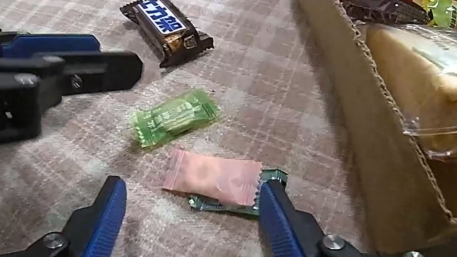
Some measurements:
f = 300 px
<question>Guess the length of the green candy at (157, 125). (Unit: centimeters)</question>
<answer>5 centimeters.</answer>
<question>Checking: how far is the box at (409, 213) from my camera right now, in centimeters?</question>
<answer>8 centimeters.</answer>
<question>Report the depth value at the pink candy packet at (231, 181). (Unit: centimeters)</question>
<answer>13 centimeters.</answer>
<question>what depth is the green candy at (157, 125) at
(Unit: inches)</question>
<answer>6 inches.</answer>
